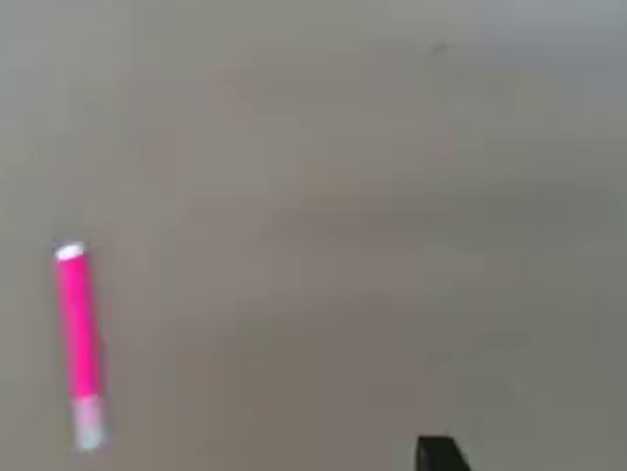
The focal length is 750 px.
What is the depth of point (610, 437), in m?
0.50
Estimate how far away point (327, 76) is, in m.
0.44
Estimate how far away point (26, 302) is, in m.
0.46
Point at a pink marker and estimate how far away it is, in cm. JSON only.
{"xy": [78, 344], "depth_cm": 46.5}
